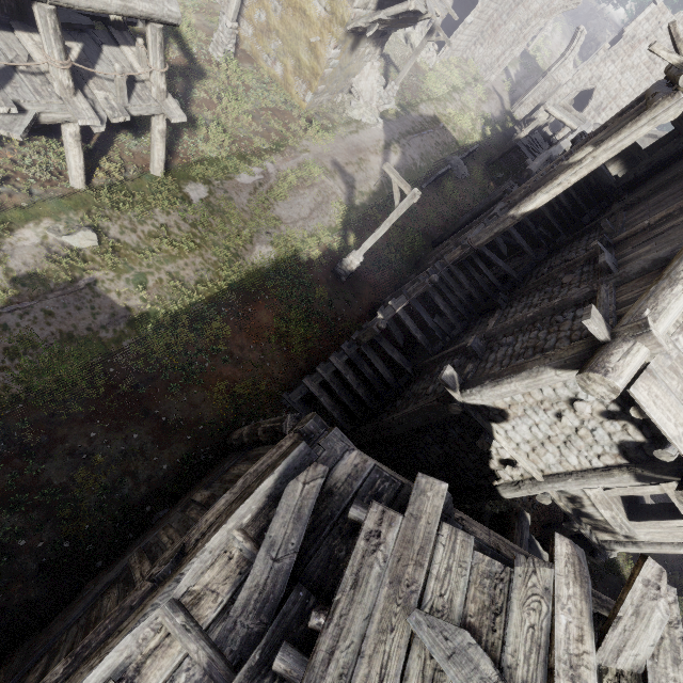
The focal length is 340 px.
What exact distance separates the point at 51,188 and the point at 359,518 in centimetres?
1264

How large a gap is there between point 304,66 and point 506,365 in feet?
57.2

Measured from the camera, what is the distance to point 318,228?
15.0 metres

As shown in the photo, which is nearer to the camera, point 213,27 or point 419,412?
point 419,412

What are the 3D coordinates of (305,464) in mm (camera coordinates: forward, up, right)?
(4844, -1748, -507)

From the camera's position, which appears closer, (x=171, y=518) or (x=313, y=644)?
(x=313, y=644)

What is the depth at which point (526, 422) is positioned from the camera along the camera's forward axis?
7047mm

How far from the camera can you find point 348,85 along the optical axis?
64.8ft

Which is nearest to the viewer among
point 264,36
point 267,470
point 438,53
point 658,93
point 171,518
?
point 267,470

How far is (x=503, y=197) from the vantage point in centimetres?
1395

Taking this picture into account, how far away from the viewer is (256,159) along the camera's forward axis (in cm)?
1453

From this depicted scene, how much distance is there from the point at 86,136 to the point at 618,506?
1821 cm

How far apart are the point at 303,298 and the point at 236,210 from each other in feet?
13.8

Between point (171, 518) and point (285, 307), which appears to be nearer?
point (171, 518)

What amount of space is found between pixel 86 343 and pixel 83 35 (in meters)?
8.70

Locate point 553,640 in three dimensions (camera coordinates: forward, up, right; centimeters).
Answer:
(317, -278, 197)

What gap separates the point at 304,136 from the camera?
17.0 m

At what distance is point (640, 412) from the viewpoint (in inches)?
215

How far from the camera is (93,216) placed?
10.2 metres

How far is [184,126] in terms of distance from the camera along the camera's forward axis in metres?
13.8

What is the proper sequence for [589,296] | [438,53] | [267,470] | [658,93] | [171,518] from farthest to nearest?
1. [438,53]
2. [658,93]
3. [589,296]
4. [171,518]
5. [267,470]

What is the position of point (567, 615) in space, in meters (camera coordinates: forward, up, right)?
(3.31, -2.65, 2.19)

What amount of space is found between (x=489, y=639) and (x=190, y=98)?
19.3m
